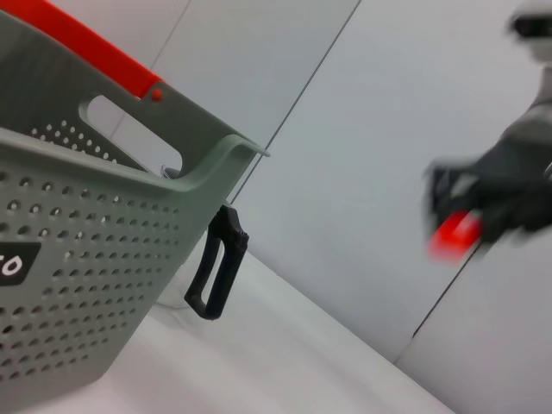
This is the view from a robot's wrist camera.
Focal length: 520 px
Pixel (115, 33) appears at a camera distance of 513 mm.
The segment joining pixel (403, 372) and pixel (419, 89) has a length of 459 mm.
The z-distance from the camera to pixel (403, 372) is 862 mm.
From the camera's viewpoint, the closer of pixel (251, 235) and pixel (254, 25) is pixel (254, 25).
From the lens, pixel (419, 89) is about 849 mm away.
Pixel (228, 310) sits 623 mm from the camera.
